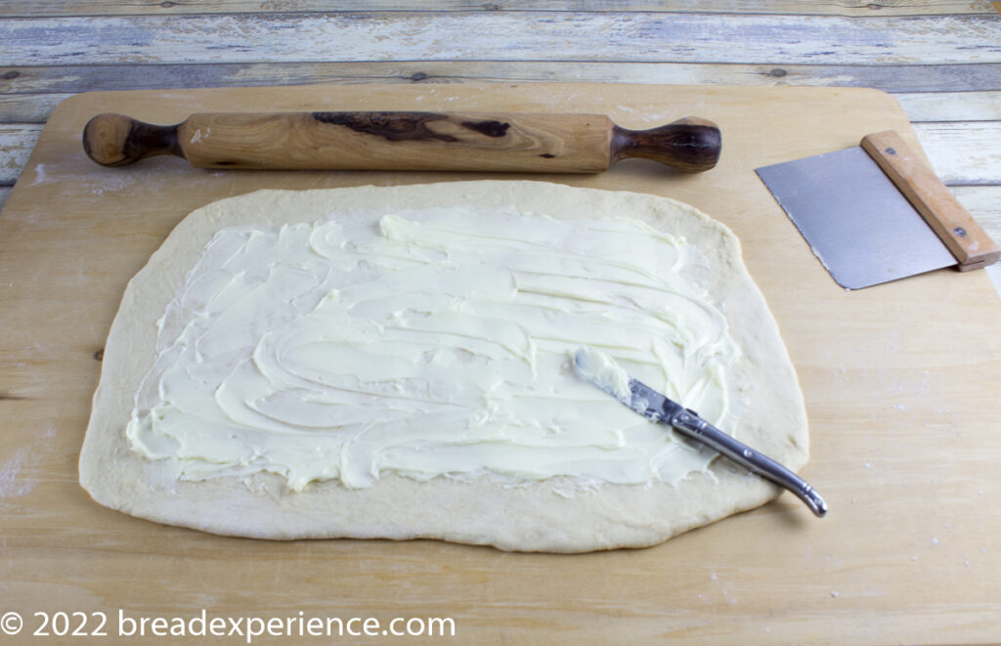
Looking at this photo, is the butter spread on dough located at (x=431, y=350) or the wooden rolling pin located at (x=404, y=142) farther from where the picture was taken? Format: JSON
Answer: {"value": "wooden rolling pin"}
Need the butter spread on dough located at (x=431, y=350)'s length. Use m. Format: JSON
Answer: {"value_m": 0.332}
Figure out the length of the rolled out dough located at (x=446, y=496). Use m. Format: JSON
Answer: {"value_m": 0.374}
